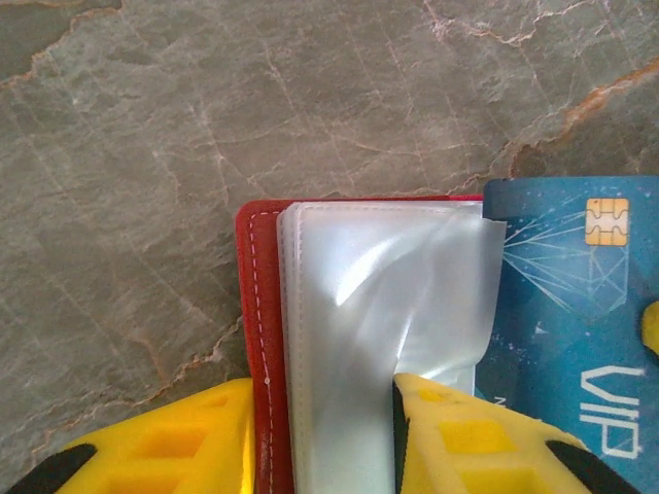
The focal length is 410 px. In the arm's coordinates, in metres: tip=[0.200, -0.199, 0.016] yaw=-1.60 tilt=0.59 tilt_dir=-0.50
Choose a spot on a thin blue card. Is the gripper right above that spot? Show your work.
Thin blue card: at (556, 329)
Where the gripper would land: (329, 397)
Offset right in the picture ≈ 0.053 m
Offset up in the picture ≈ 0.015 m
Picture right, in the arm's axes = (cos(yaw), sin(yaw)) = (cos(-1.60), sin(-1.60)) = (-0.029, -1.000)
Picture up, in the arm's axes = (-sin(yaw), cos(yaw)) = (1.000, -0.029)
Move = offset right × picture right + offset up × picture up = 0.053 × (-0.029, -1.000) + 0.015 × (1.000, -0.029) = (0.013, -0.053) m
Target = tip + move = (0.200, -0.199) + (0.013, -0.053) = (0.213, -0.252) m
Distance to move = √(0.013² + (-0.053)²) = 0.055 m
Lined up (within 0.02 m)? 0.055 ≥ 0.02, so no
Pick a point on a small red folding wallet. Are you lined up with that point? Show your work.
Small red folding wallet: at (257, 309)
Where the gripper would land: (329, 397)
Offset right in the picture ≈ -0.017 m
Offset up in the picture ≈ 0.021 m
Picture right, in the arm's axes = (cos(yaw), sin(yaw)) = (cos(-1.60), sin(-1.60)) = (-0.029, -1.000)
Picture up, in the arm's axes = (-sin(yaw), cos(yaw)) = (1.000, -0.029)
Move = offset right × picture right + offset up × picture up = -0.017 × (-0.029, -1.000) + 0.021 × (1.000, -0.029) = (0.021, 0.016) m
Target = tip + move = (0.200, -0.199) + (0.021, 0.016) = (0.221, -0.183) m
Distance to move = √(0.021² + 0.016²) = 0.026 m
Lined up (within 0.02 m)? 0.026 ≥ 0.02, so no
